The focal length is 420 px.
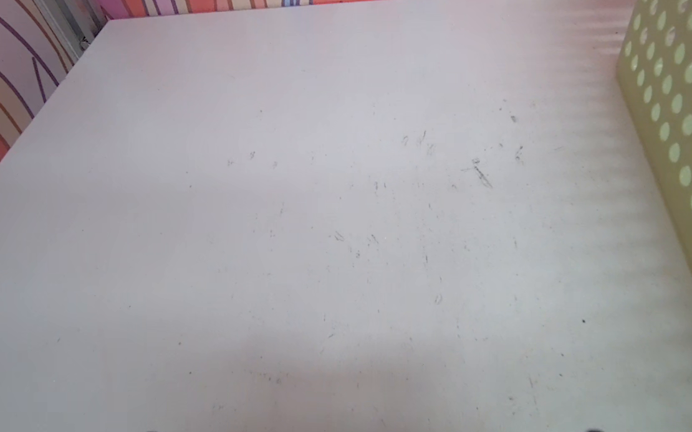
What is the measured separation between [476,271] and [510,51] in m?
0.182

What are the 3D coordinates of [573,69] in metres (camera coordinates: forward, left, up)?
(0.277, -0.156, 0.093)

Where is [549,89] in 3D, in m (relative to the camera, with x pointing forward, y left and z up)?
(0.268, -0.135, 0.078)

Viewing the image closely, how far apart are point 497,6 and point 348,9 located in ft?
0.415

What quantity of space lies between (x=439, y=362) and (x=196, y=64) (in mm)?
285

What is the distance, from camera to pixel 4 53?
0.365 metres

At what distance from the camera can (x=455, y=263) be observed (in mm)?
198

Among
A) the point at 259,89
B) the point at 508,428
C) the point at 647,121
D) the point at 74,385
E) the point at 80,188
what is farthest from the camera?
the point at 259,89

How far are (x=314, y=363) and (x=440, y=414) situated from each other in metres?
0.055

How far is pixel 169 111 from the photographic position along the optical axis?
30.4 centimetres

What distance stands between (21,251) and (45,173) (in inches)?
2.39

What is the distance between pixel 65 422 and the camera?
0.582 feet

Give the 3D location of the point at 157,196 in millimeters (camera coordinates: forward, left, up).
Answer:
(253, 110, 11)

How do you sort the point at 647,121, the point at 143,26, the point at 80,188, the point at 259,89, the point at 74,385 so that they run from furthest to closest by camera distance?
1. the point at 143,26
2. the point at 259,89
3. the point at 80,188
4. the point at 647,121
5. the point at 74,385

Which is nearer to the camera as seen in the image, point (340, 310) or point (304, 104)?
point (340, 310)

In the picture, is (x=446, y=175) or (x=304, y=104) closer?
(x=446, y=175)

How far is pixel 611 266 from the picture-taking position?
18.5cm

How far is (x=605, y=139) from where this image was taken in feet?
0.766

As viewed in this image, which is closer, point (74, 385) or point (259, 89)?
point (74, 385)

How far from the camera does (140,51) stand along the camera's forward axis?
0.362m

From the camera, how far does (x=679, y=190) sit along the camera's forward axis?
0.191 metres

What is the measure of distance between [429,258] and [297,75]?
0.179 meters

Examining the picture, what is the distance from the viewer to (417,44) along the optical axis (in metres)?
0.321
